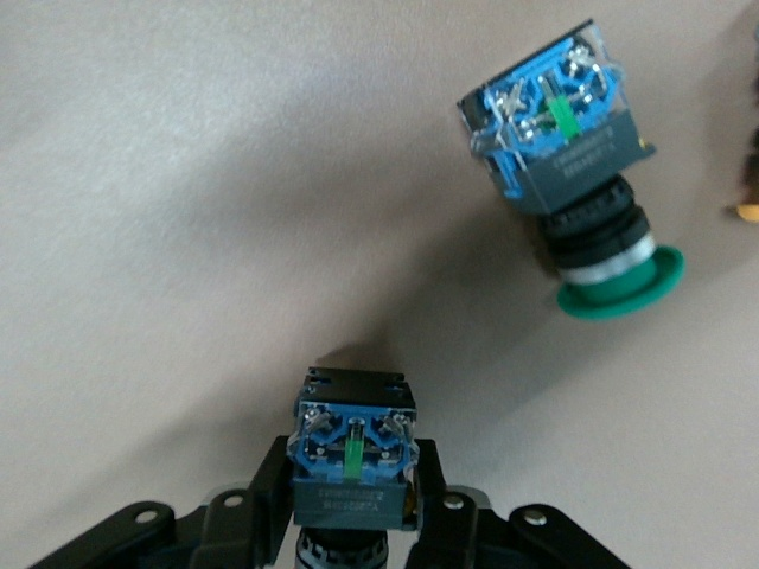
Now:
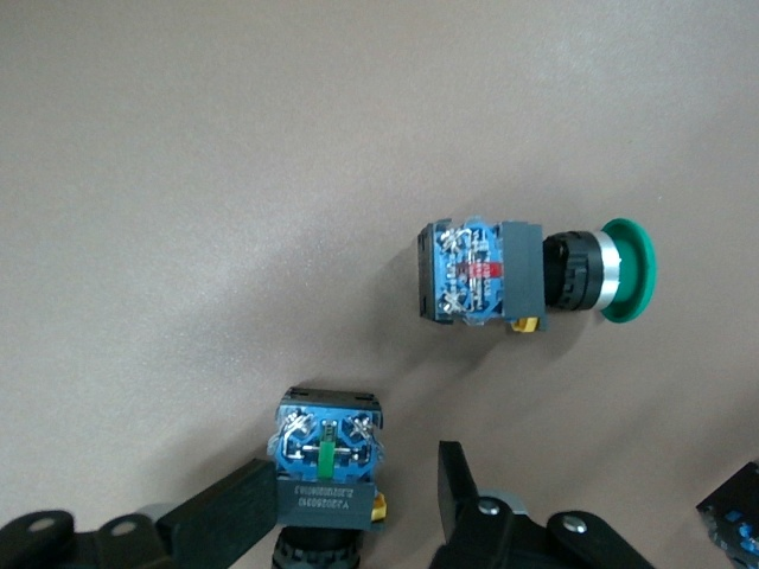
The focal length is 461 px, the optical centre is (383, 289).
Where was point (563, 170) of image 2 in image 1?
out of view
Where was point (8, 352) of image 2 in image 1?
out of view
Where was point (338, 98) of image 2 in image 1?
out of view
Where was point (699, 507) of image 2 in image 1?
[457, 101]
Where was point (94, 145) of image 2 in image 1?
out of view
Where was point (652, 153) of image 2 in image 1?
out of view
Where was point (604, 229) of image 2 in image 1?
out of view
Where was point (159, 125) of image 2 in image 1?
out of view
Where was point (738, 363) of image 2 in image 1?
out of view
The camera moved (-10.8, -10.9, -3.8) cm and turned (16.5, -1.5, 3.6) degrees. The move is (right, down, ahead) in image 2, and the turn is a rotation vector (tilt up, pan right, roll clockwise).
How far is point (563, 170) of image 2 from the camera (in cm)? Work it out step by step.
Same point in image 1: out of view, so can't triangulate
Depth ~ 18.8 cm
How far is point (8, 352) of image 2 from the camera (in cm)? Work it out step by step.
Same point in image 1: out of view, so can't triangulate
Depth ~ 15.7 cm
